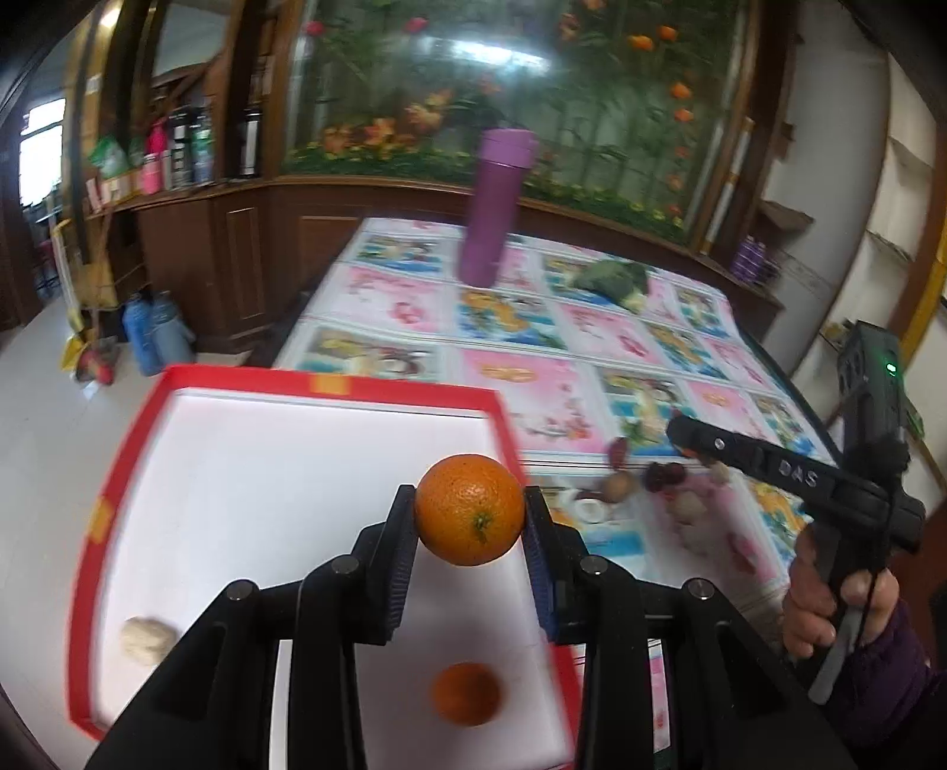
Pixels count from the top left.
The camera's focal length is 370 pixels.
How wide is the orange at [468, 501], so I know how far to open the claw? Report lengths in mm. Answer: 32 millimetres
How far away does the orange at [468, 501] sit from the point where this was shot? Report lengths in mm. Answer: 99 millimetres
